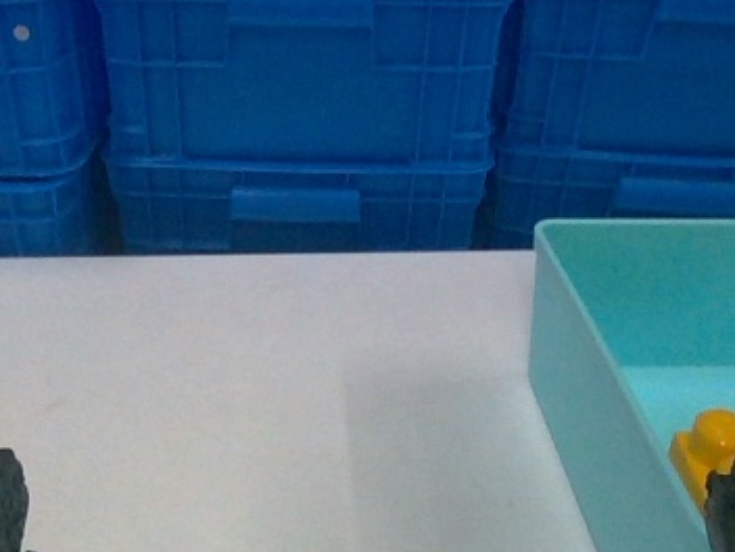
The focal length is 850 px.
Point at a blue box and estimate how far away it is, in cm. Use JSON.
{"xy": [335, 55], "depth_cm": 62.1}
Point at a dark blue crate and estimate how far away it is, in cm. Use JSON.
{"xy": [176, 205], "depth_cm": 68.8}
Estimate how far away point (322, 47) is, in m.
0.617
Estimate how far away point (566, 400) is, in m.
0.427
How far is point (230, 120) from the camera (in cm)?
65.1
